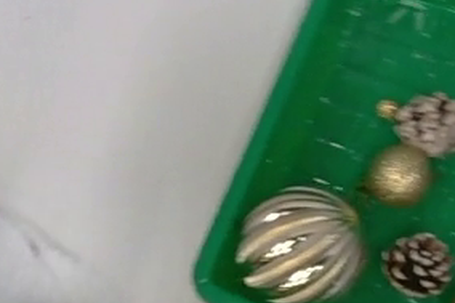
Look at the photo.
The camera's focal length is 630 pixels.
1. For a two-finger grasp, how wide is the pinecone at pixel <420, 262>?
37 mm.
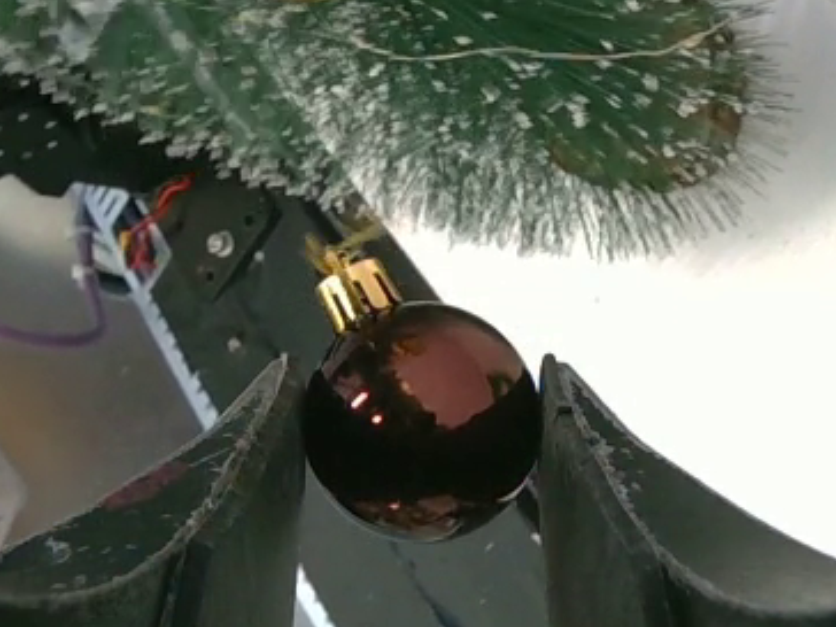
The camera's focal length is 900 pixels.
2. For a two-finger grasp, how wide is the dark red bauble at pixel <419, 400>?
34 mm.
